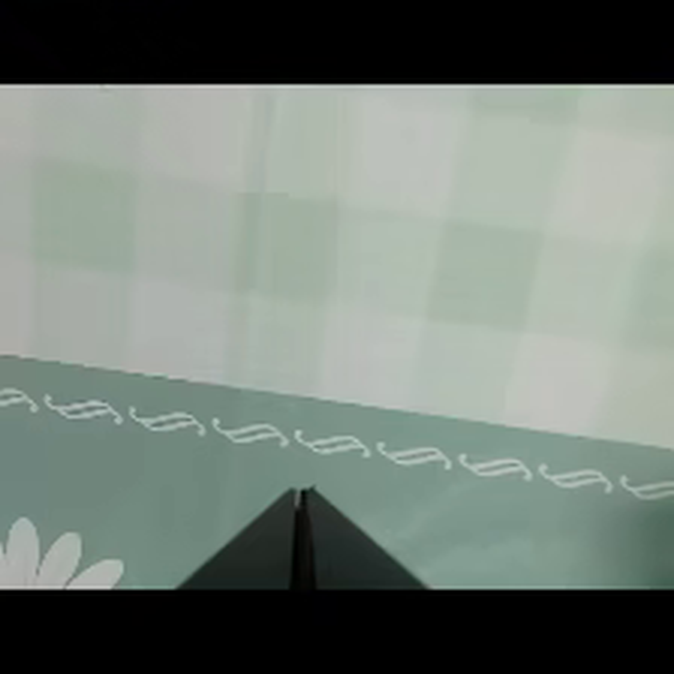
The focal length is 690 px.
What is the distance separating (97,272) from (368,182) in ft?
0.376

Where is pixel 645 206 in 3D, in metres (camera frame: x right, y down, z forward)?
(0.141, -0.067, 0.276)

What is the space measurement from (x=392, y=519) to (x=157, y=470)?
0.109 meters

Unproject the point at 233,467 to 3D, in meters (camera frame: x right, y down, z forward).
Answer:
(-0.027, 0.042, 0.309)

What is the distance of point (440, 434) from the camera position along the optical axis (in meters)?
0.305

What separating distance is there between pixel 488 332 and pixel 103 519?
0.624 ft

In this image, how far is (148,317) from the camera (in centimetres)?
28.6

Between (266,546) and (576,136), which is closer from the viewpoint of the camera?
(266,546)

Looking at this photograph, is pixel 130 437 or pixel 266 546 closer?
pixel 266 546

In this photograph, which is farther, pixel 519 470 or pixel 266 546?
pixel 519 470

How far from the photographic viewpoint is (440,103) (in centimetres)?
26.3

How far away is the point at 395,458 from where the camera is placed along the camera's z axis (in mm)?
309

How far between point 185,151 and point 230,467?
135 mm

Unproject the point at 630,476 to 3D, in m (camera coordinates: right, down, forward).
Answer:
(0.152, 0.046, 0.312)

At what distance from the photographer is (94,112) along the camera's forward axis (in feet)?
0.859

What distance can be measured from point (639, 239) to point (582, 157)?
41 millimetres

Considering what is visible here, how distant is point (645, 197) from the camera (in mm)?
275

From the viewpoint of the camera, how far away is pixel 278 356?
293 mm

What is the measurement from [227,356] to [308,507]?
4.86 inches

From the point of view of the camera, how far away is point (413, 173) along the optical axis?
0.887ft

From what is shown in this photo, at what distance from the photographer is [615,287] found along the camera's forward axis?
286mm
